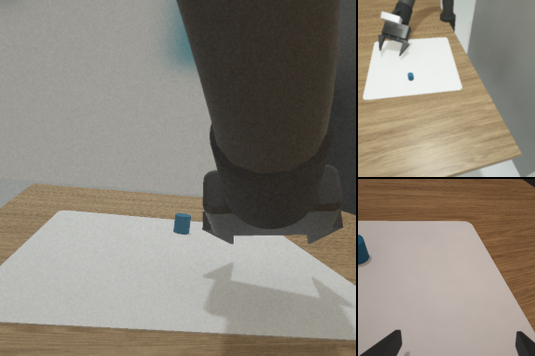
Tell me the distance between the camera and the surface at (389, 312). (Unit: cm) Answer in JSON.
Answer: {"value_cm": 14.9}
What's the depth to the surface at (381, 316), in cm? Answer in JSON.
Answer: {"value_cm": 14.5}
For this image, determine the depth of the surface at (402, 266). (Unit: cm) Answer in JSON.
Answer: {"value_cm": 18.7}
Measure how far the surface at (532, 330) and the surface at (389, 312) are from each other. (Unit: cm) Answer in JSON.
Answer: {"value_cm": 13.4}
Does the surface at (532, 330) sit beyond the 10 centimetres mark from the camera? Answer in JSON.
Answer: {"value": true}
